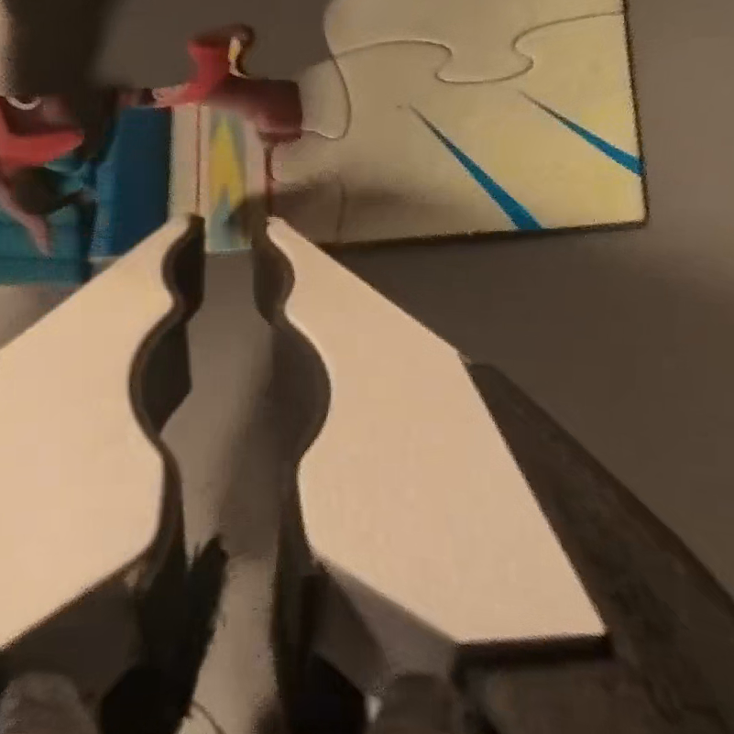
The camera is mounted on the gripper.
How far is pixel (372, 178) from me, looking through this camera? roughly 15.5 cm
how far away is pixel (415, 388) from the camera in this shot roughly 9.5 cm
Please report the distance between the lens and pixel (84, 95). roughly 17.0 cm
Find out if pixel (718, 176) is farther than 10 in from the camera nope
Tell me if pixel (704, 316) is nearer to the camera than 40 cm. yep
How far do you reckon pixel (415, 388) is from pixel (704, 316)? roughly 7.1 cm
